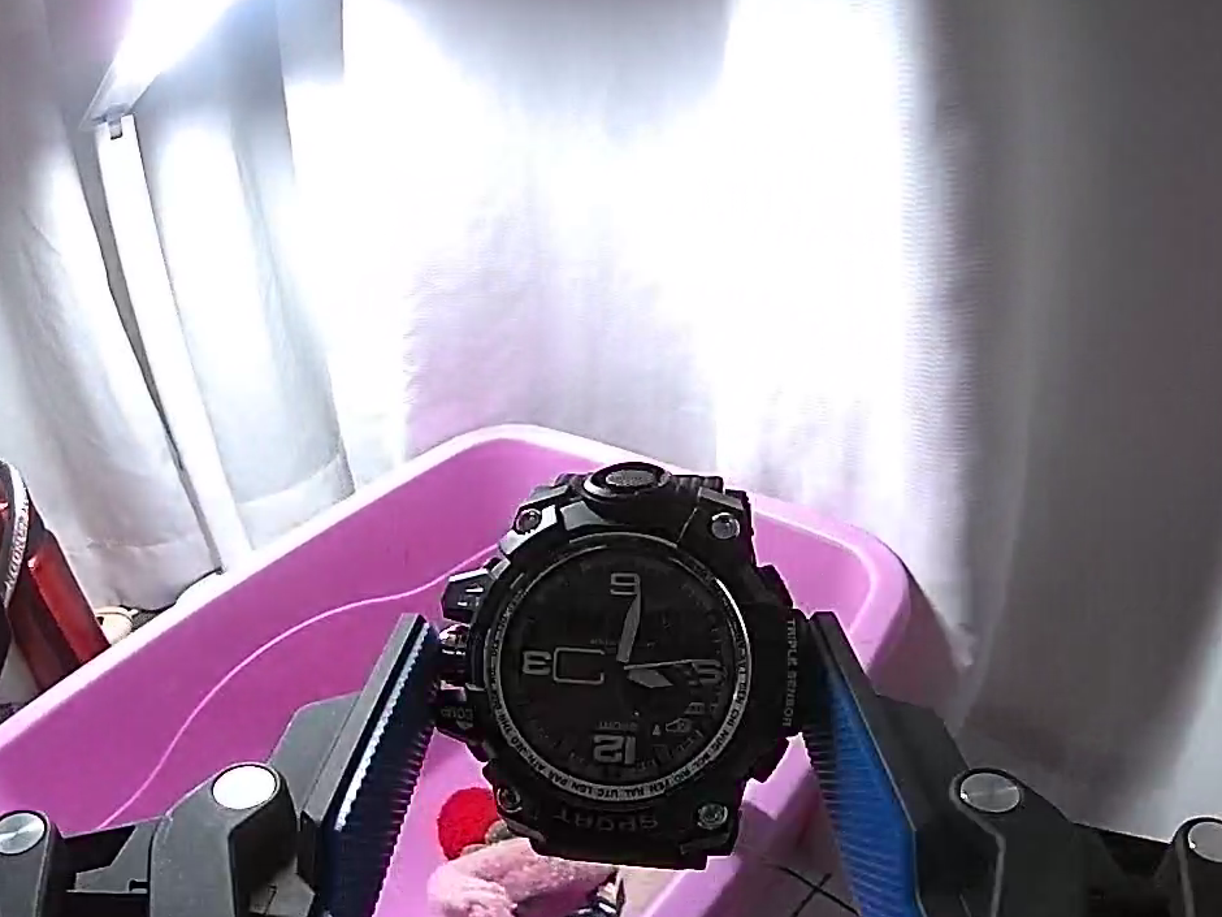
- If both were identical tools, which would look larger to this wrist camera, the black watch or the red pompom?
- the black watch
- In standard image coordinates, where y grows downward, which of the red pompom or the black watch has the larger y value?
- the red pompom
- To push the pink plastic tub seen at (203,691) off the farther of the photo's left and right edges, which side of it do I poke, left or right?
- left
